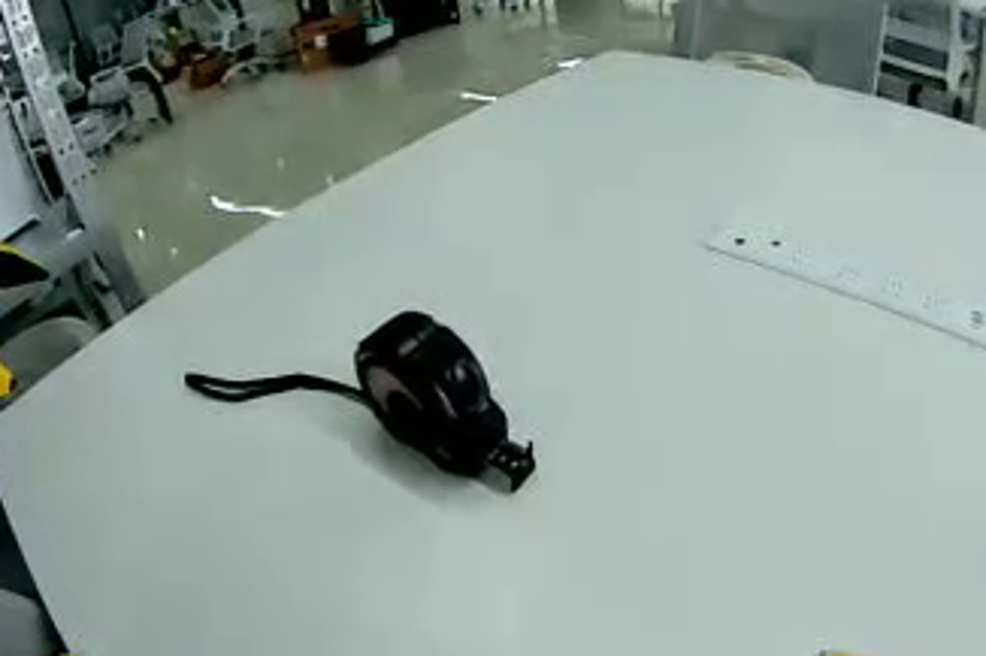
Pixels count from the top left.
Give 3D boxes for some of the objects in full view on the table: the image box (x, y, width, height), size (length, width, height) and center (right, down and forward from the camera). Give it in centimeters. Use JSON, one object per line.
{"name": "black tape measure", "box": [184, 311, 351, 182], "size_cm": [21.2, 4.9, 8.3], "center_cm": [-8.1, 4.7, 38.3]}

